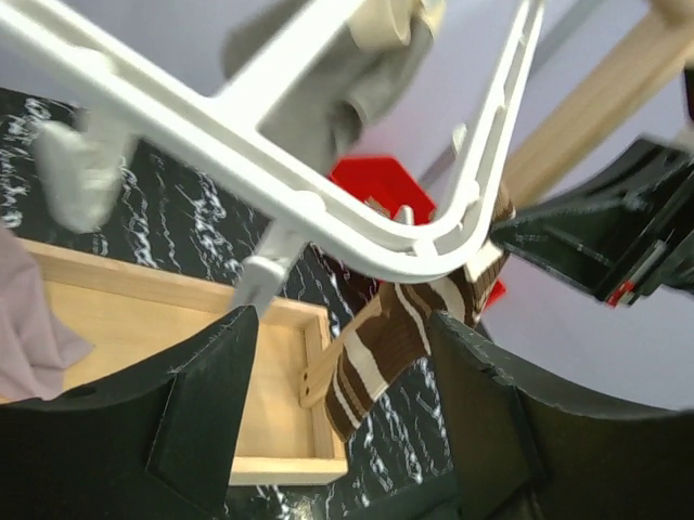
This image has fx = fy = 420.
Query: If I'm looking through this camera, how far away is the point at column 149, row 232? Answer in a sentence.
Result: The camera is separated from the point at column 149, row 232 by 24.4 inches.
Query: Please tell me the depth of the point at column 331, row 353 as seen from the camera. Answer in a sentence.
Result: The point at column 331, row 353 lies at roughly 21.5 inches from the camera.
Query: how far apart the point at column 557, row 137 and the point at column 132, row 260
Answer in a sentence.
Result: Measured point to point, the point at column 557, row 137 and the point at column 132, row 260 are 20.9 inches apart.
